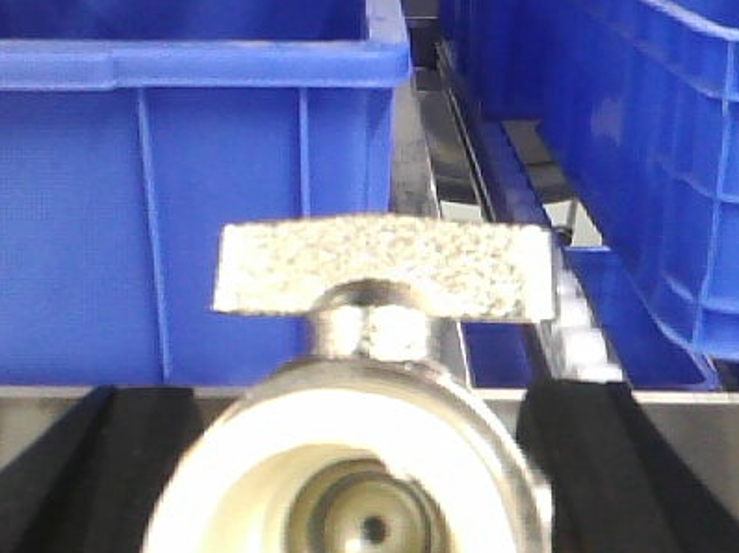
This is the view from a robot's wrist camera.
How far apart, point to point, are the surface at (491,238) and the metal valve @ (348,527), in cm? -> about 4.1 centimeters
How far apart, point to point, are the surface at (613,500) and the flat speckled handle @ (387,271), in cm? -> about 3.2 centimeters
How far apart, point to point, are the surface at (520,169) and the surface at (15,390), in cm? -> about 42.5 centimeters
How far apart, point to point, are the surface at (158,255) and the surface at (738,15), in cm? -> about 60.0 centimeters
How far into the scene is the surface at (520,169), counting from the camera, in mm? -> about 694 millimeters
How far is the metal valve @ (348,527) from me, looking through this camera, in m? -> about 0.105 meters
